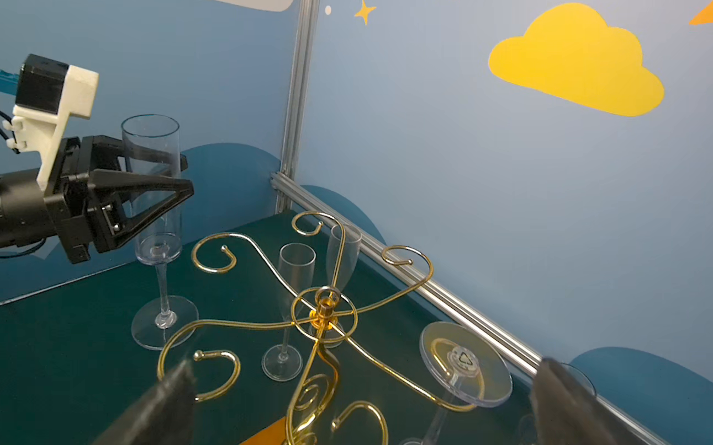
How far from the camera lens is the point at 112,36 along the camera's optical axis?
0.631 metres

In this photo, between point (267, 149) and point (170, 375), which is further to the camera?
point (267, 149)

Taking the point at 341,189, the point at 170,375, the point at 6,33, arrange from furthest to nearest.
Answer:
1. the point at 341,189
2. the point at 6,33
3. the point at 170,375

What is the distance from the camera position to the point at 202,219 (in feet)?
3.135

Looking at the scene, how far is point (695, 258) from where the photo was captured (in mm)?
530

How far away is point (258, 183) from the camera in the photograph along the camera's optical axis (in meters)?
1.040

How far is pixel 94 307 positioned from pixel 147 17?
0.505m

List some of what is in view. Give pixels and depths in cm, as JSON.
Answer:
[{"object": "upright flute", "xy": [150, 140], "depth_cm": 33.1}]

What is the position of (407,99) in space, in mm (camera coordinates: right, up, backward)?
(109, 248, -764)

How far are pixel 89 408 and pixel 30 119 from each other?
17.08 inches

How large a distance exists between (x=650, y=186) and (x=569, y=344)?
11.48 inches

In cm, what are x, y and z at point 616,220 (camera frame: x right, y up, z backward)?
(40.1, 0.7, -57.9)

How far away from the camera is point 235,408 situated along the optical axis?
59.6 cm

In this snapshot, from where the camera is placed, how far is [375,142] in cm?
85.0

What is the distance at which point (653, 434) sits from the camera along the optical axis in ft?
2.031

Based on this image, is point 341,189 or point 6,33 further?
point 341,189

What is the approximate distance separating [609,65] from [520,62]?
5.08 inches

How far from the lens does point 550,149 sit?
61.0 cm
